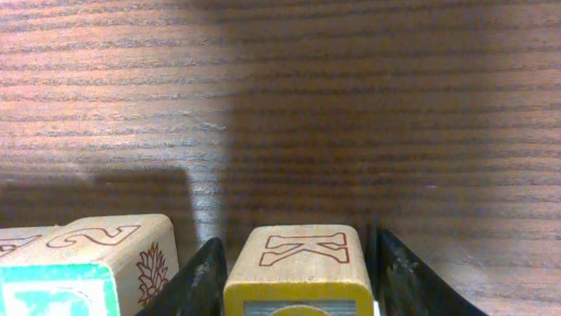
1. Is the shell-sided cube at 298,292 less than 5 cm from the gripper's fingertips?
Yes
